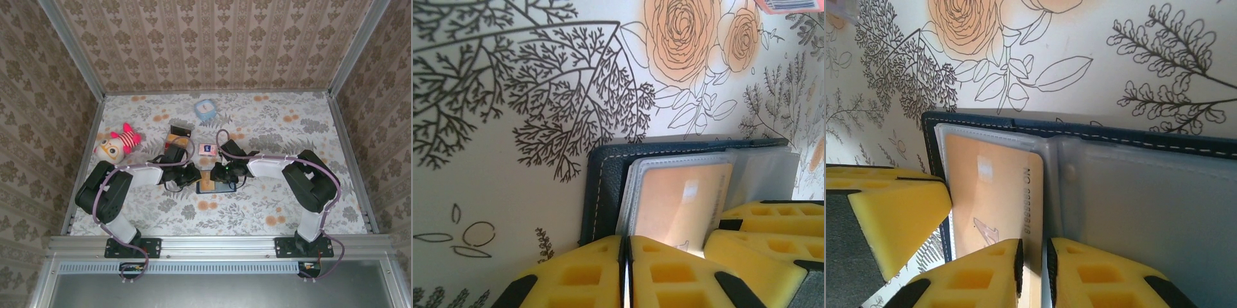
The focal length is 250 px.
Is the thin orange rectangular credit card at (x=987, y=186) left or right of the robot hand?
Options: left | right
left
Along the gripper's pointing direction, how far is the fingertip plane from the thin orange rectangular credit card at (x=987, y=186)? Use metres.
0.020 m
wrist camera: gripper needs up or down to point at the thin orange rectangular credit card at (x=987, y=186)?
Options: down | up
up
